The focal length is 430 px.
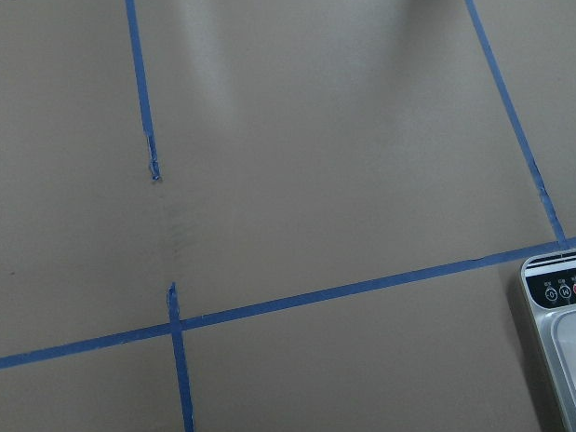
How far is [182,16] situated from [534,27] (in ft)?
1.375

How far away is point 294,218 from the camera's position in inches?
17.34

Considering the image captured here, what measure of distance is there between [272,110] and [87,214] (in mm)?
218

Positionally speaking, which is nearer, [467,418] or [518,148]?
[467,418]

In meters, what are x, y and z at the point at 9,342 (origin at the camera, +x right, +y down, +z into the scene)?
(-0.254, 0.115, 0.395)

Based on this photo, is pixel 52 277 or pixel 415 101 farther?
pixel 415 101

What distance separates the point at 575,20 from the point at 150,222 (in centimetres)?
55.8

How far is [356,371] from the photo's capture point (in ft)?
1.320

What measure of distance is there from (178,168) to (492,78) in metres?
0.369

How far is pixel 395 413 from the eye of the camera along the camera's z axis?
0.394 metres

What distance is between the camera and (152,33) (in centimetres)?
49.1

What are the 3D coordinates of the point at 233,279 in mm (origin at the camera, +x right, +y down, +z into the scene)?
(-53, 62, 420)

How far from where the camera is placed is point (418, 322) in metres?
0.418

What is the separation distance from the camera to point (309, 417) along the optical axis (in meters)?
0.390

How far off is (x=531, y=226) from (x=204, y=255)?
340mm

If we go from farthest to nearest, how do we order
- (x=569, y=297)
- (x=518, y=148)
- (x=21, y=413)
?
(x=518, y=148) → (x=569, y=297) → (x=21, y=413)

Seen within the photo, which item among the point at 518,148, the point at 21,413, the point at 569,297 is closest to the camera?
the point at 21,413

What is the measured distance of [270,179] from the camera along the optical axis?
451mm

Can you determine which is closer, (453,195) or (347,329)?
(347,329)

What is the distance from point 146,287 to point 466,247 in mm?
321

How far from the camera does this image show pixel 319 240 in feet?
1.428

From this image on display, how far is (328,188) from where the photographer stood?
451 millimetres

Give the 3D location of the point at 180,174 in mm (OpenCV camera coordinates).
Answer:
(-110, -43, 447)
